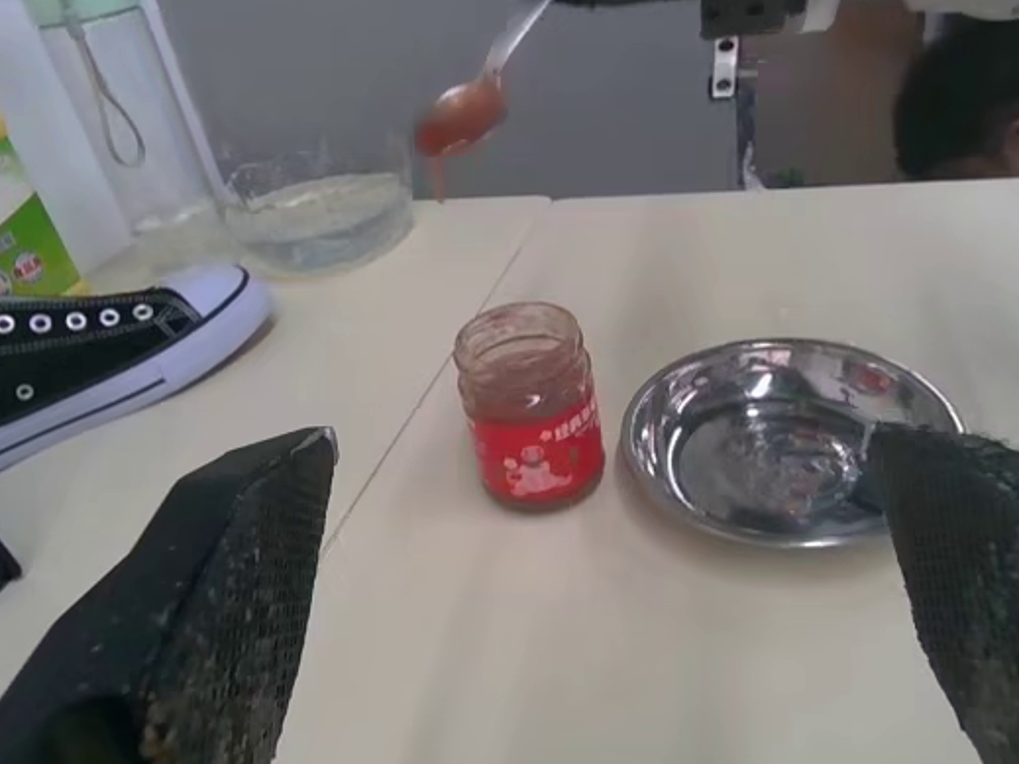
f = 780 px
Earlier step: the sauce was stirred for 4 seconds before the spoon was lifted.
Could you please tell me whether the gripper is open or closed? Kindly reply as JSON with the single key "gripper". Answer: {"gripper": "open"}
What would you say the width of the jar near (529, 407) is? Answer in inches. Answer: 2.1 in
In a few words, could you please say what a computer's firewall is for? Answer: Blocking unwanted network traffic
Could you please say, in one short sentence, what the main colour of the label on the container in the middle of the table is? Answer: The label is mainly red.
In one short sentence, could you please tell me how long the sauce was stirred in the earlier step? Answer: The sauce was stirred for 4 seconds.
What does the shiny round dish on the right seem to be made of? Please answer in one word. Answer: Metal
